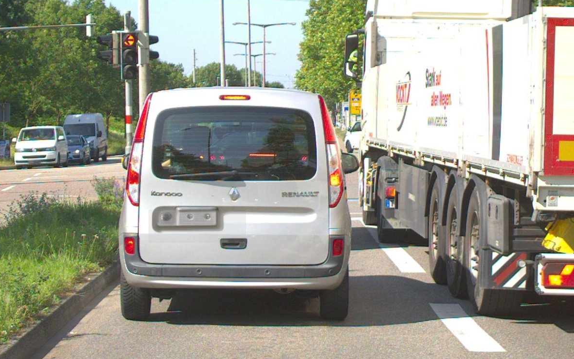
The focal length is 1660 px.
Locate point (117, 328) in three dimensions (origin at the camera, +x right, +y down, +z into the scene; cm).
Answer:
(-124, 109, 1220)

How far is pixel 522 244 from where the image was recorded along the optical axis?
1184 centimetres

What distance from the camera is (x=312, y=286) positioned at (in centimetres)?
1217

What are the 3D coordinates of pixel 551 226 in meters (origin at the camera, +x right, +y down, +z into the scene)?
(1.62, 0.29, 10.20)

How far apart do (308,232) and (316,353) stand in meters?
1.29

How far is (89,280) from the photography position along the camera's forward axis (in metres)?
14.2

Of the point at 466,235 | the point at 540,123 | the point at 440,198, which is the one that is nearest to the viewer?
the point at 540,123

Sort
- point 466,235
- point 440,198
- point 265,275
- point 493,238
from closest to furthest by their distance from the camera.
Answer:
point 265,275 < point 493,238 < point 466,235 < point 440,198

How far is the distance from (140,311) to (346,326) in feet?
5.11

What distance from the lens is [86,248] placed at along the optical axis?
16322mm

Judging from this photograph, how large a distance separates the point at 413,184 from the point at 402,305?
18.5 ft

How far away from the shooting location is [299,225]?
40.0ft

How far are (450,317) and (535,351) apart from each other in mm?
1854

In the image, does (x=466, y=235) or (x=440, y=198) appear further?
(x=440, y=198)

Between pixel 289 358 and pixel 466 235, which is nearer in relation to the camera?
pixel 289 358

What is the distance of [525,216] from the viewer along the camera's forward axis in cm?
1191

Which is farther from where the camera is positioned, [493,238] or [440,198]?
[440,198]

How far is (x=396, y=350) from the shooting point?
11368 mm

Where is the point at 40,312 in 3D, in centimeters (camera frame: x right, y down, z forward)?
(-169, 91, 1140)

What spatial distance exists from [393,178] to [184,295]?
363 inches

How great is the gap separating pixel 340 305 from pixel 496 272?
1.23 m

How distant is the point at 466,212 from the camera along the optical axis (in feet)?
48.6

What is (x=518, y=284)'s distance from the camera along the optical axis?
494 inches
